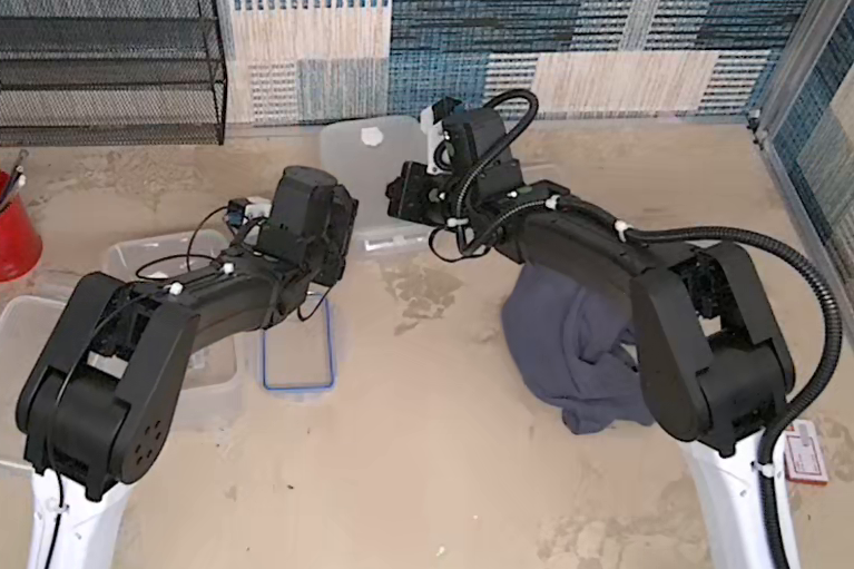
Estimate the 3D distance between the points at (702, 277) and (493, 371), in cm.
38.2
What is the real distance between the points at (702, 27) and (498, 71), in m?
0.277
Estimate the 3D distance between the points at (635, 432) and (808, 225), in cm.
46.3
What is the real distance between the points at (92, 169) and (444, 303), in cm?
52.7
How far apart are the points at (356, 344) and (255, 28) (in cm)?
44.6
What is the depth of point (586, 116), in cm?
126.4
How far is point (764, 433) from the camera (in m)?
0.605
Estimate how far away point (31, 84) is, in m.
1.169
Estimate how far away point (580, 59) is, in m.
1.185
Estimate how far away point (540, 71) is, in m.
1.206
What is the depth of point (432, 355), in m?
0.993
